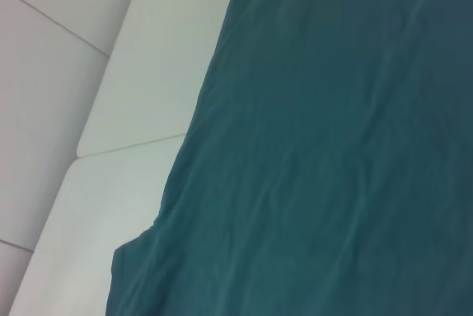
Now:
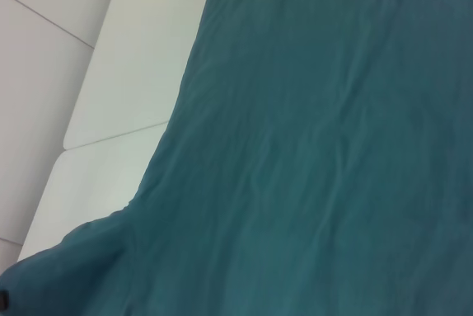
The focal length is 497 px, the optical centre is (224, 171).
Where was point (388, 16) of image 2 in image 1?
[413, 41]
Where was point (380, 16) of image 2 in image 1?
[404, 40]
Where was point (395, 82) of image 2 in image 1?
[419, 107]
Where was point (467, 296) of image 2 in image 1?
out of view
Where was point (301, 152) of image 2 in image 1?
[321, 173]
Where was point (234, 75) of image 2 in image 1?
[253, 92]
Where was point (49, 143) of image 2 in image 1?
[62, 150]
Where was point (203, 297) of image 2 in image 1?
[218, 315]
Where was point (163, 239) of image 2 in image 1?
[178, 254]
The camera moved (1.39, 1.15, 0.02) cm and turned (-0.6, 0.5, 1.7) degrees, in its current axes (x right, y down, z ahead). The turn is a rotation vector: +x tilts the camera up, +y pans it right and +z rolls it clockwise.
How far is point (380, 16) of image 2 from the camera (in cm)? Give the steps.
In image 1: (404, 40)
Lens distortion: small
Without the rotation = (404, 40) rotated by (0.6, -0.5, -1.7) degrees = (396, 30)
Disparity in x = 396 - 380 = 16 px
Pixels from centre = 396 - 224 = 172 px
Depth = (focal length * move right - pixels from centre * move ahead) / disparity = (497 * 1.39 - 172 * 0.02) / 16 = (690.83 - 3.44) / 16 = 687.39 / 16 = 43.0 cm
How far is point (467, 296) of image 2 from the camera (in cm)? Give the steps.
In image 1: out of view, so can't triangulate
Depth: about 28.7 cm
